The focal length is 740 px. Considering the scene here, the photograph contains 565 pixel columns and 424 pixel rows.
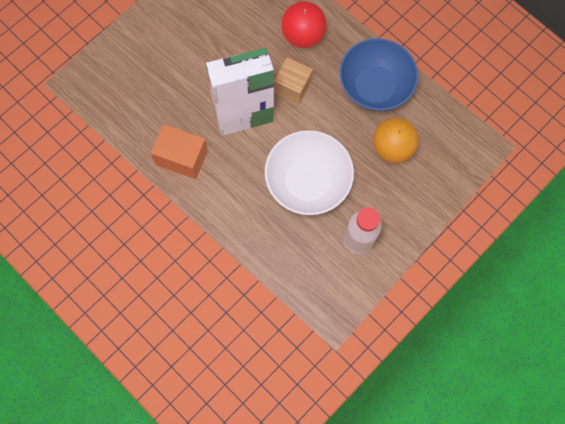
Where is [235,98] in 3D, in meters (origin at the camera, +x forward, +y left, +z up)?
(1.015, 0.065, 0.156)

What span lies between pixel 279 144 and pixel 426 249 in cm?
26.7

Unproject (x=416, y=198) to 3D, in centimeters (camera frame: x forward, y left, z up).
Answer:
(110.4, -20.0, 2.1)

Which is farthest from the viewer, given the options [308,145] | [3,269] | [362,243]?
[3,269]

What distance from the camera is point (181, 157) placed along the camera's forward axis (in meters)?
1.062

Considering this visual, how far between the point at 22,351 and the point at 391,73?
131.4cm

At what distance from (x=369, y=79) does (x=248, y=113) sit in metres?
0.211

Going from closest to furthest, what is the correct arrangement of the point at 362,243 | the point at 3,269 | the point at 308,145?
the point at 362,243, the point at 308,145, the point at 3,269

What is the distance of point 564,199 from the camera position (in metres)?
2.095

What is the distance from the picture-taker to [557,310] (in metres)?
2.008

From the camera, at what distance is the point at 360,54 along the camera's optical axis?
1.145 m

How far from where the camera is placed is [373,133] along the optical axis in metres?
1.100

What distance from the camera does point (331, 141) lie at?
3.587ft

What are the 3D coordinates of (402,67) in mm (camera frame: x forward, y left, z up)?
(1144, -186, 224)

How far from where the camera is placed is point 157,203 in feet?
3.598

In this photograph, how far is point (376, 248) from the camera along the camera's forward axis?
1082 mm

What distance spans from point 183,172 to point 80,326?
26.6 centimetres

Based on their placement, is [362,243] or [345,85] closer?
[362,243]

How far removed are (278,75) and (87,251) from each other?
383 millimetres

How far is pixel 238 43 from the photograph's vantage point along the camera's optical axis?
1.170 metres

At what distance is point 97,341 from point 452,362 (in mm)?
1188

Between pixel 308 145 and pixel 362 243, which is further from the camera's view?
pixel 308 145
